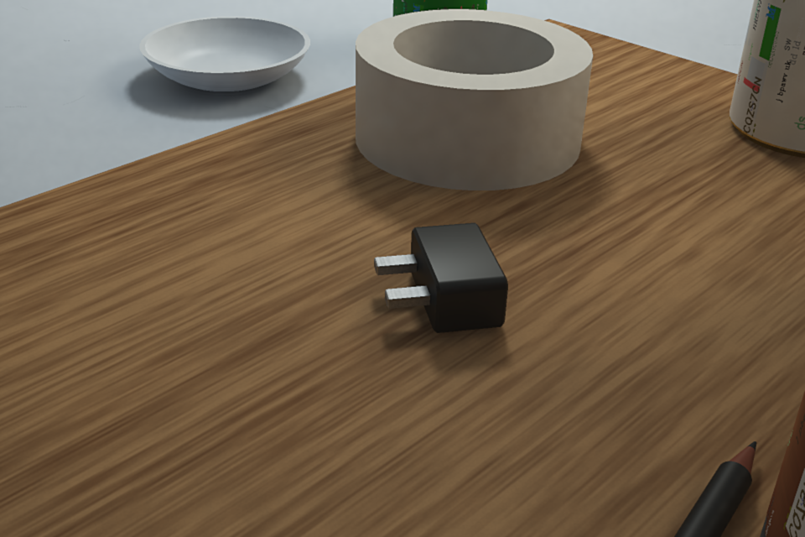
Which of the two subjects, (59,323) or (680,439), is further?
(59,323)

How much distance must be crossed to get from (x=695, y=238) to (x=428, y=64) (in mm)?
170

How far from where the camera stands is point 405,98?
42.8cm

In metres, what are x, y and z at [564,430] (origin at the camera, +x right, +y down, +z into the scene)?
(0.050, 0.050, 0.304)

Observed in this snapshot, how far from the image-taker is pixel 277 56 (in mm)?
565

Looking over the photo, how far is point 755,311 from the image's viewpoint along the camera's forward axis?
363 millimetres

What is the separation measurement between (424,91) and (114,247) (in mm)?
145

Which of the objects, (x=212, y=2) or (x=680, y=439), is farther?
(x=212, y=2)

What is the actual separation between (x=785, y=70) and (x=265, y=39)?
0.944 feet

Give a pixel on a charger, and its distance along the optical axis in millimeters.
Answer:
(450,278), 338 millimeters

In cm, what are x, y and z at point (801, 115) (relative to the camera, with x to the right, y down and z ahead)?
(19.0, -7.3, 46.5)

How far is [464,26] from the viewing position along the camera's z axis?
19.52 inches

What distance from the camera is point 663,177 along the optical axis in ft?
1.50

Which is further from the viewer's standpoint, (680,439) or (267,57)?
(267,57)

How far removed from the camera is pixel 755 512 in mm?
277

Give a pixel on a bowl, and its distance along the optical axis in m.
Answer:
(225, 51), 0.574 m

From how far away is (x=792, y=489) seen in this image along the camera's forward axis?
0.656 ft

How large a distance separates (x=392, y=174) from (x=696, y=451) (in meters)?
0.21

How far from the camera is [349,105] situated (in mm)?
520
